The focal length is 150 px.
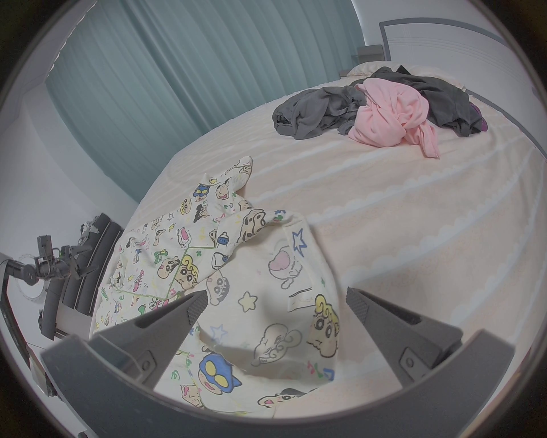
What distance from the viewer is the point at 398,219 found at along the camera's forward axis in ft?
0.431

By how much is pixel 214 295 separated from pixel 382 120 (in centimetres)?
35.2

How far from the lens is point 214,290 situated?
0.169 m

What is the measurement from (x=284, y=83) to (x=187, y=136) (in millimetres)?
1073

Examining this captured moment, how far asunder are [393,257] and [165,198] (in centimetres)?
61.3

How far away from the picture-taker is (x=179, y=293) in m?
0.180

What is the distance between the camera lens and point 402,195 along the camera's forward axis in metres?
0.144

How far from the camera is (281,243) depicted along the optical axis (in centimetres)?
17.4

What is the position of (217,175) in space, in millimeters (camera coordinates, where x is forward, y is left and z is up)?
(366, 147, 114)

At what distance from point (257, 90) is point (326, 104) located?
4.012ft

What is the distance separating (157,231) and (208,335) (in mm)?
319

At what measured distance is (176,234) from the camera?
27.7cm

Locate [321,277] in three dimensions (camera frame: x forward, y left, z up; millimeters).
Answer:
(119, -42, -51)

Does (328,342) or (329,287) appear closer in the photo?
(328,342)

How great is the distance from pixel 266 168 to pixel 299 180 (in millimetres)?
93

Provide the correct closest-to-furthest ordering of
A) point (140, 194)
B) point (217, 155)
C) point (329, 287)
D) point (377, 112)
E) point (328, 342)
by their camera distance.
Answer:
point (328, 342) < point (329, 287) < point (377, 112) < point (217, 155) < point (140, 194)

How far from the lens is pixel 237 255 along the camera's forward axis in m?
0.187

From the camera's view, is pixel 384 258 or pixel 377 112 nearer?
pixel 384 258

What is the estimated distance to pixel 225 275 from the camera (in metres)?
0.176

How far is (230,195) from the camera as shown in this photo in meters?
0.256

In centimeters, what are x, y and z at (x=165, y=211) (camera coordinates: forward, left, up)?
(38.8, 32.9, 2.5)

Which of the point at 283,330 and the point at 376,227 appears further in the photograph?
the point at 376,227

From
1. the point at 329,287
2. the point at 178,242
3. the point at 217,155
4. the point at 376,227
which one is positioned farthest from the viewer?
the point at 217,155
